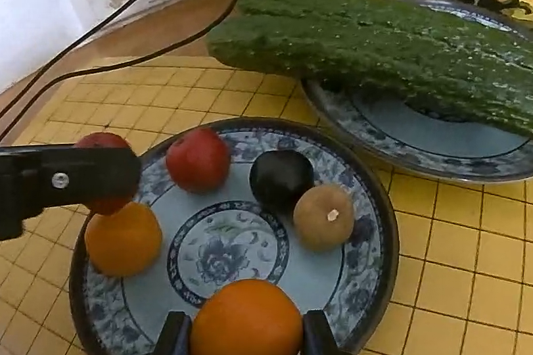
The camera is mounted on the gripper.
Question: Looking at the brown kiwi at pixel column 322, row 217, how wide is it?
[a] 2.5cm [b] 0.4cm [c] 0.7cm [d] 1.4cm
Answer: a

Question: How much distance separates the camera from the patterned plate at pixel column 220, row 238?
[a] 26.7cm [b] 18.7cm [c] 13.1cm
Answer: b

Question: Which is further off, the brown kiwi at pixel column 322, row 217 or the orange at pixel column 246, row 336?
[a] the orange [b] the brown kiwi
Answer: b

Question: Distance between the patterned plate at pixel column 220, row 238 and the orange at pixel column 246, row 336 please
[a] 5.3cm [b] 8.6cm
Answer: b

